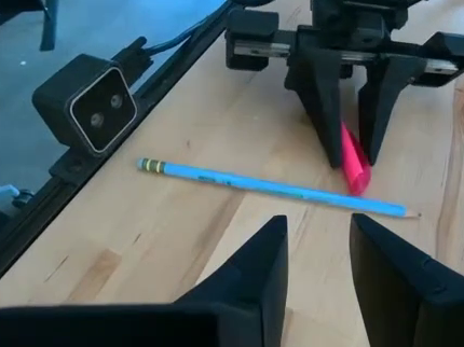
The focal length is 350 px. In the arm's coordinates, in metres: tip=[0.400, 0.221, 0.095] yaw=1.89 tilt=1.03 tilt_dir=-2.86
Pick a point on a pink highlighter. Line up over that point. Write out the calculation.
Pink highlighter: pixel (355, 162)
Spot straight below the gripper: (293, 320)
Error right in the picture: about 0.042 m
Error up in the picture: about 0.099 m
Picture right, in the arm's axes = (cos(yaw), sin(yaw)) = (cos(1.89), sin(1.89)) = (-0.314, 0.949)
Picture up, in the arm's axes = (-sin(yaw), cos(yaw)) = (-0.949, -0.314)
Move = error right * picture right + error up * picture up = 0.042 * (-0.314, 0.949) + 0.099 * (-0.949, -0.314) = (-0.107, 0.009) m
Target = tip + move = (0.400, 0.221) + (-0.107, 0.009) = (0.293, 0.230) m
Distance to move = sqrt((-0.107)^2 + 0.009^2) = 0.107 m
Already lined up (within 0.02 m)? 0.107 >= 0.02, so no
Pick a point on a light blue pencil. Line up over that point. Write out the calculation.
Light blue pencil: pixel (153, 166)
Spot straight below the gripper: (293, 320)
Error right in the picture: about -0.092 m
Error up in the picture: about 0.092 m
Picture right, in the arm's axes = (cos(yaw), sin(yaw)) = (cos(1.89), sin(1.89)) = (-0.314, 0.949)
Picture up, in the arm's axes = (-sin(yaw), cos(yaw)) = (-0.949, -0.314)
Move = error right * picture right + error up * picture up = -0.092 * (-0.314, 0.949) + 0.092 * (-0.949, -0.314) = (-0.058, -0.116) m
Target = tip + move = (0.400, 0.221) + (-0.058, -0.116) = (0.342, 0.105) m
Distance to move = sqrt((-0.058)^2 + (-0.116)^2) = 0.130 m
Already lined up (within 0.02 m)? 0.130 >= 0.02, so no
